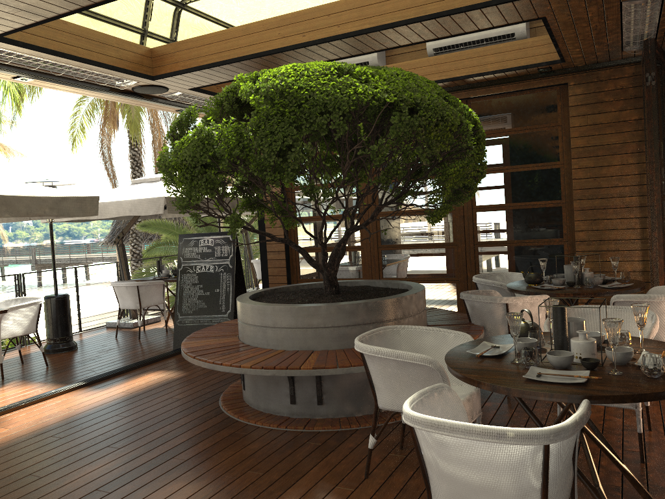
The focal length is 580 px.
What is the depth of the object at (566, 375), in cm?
238.7
